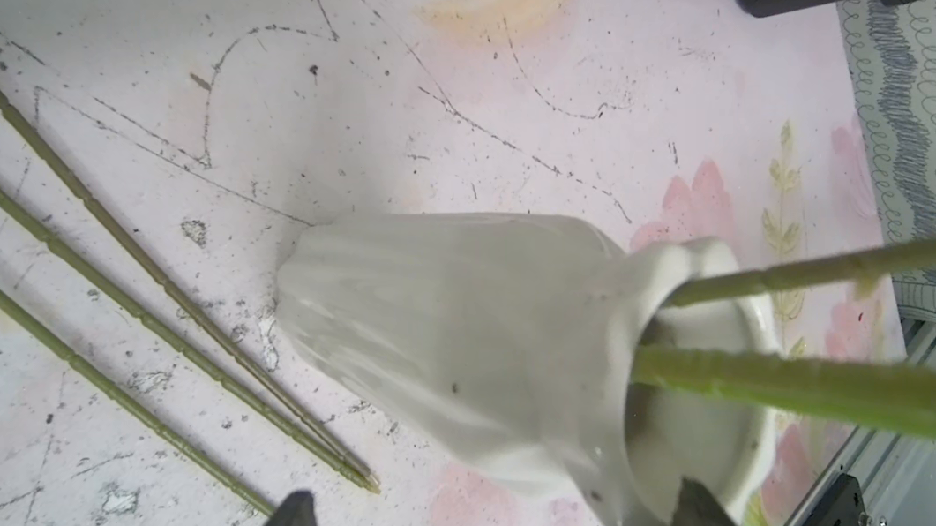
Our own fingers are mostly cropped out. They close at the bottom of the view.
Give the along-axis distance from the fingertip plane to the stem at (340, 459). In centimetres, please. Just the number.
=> 11.0
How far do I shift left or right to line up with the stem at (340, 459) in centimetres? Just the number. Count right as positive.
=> -6.5
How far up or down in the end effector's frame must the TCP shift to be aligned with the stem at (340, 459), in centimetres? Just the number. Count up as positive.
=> -11.8
